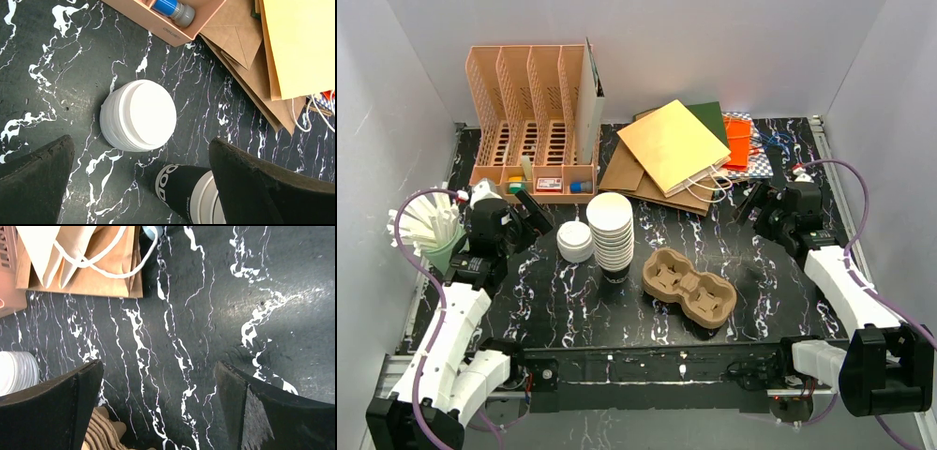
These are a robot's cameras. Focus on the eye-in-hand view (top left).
Distance from the claw tips to the lids at pixel (138, 115) is estimated at 115 millimetres.
